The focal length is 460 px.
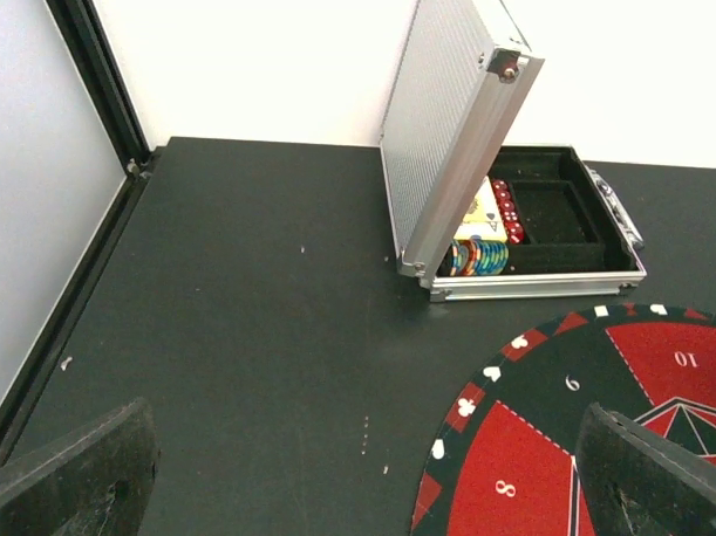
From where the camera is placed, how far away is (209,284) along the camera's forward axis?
0.438 metres

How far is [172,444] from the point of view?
1.119 ft

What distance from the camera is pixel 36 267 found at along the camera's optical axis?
441mm

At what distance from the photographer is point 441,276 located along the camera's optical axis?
425 mm

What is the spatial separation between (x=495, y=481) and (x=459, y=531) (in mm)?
44

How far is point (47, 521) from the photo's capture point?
0.212ft

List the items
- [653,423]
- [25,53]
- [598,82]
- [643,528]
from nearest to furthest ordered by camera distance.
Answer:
[643,528], [653,423], [25,53], [598,82]

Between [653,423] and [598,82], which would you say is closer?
[653,423]

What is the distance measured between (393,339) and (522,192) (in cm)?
25.0

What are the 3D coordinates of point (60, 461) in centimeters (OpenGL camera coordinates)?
(-4.4, -2.9, -6.7)

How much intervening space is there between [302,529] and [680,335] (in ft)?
1.216

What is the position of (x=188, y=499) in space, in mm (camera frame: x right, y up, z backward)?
(-118, -161, -317)

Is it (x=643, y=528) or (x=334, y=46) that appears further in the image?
(x=334, y=46)

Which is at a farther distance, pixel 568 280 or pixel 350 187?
pixel 350 187

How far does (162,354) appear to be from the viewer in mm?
389

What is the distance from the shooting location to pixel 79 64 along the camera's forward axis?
487 mm

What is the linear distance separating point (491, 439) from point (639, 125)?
0.432 m

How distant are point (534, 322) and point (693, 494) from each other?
14.90 inches

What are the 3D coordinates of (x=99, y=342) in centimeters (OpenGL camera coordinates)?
(-22.2, -6.4, -39.5)

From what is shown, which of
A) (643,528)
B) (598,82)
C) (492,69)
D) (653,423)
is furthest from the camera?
(598,82)

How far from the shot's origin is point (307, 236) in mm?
482

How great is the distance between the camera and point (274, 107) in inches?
21.69

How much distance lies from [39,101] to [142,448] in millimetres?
475
